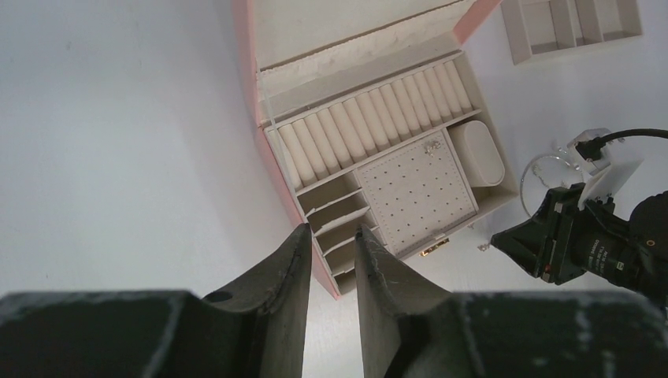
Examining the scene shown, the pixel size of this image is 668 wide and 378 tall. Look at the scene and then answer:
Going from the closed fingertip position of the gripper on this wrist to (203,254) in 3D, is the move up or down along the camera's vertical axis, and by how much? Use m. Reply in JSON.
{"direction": "down", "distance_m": 0.049}

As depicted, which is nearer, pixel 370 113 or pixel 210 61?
pixel 370 113

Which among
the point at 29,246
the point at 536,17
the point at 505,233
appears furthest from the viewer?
the point at 536,17

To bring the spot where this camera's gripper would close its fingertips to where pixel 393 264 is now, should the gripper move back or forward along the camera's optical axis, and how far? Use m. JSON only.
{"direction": "back", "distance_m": 0.052}

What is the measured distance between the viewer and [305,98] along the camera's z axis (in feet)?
0.99

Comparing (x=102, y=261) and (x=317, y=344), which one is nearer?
(x=102, y=261)

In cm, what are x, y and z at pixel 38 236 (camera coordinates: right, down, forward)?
(-27.6, 4.3, 31.2)

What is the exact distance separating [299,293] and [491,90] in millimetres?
453

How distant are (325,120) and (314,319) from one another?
0.22 m

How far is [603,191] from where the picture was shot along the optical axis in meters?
0.32

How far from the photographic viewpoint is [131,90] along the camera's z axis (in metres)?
0.34

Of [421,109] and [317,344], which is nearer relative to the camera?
[421,109]

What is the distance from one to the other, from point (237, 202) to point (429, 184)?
20.2cm

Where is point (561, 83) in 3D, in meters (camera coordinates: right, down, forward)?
(0.330, -0.157, 0.491)

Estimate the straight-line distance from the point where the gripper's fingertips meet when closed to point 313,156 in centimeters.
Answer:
17.3

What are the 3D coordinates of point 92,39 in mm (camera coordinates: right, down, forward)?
(-238, -147, 328)

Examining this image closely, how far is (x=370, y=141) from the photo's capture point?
330 millimetres

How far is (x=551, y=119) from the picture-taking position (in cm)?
48.5

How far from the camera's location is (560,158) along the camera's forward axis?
48.6 cm

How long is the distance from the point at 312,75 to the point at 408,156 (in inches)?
4.79

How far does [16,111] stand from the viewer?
30.9cm

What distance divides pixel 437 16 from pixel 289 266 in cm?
29.9

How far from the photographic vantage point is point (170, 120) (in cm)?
34.6

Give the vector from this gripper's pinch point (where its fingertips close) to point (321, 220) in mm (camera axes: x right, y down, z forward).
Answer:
(-12, 11, 166)

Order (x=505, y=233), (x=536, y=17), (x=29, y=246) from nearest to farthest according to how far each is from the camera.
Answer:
(x=29, y=246), (x=505, y=233), (x=536, y=17)

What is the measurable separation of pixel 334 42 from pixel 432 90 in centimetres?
13.6

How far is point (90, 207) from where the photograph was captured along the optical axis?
32.4cm
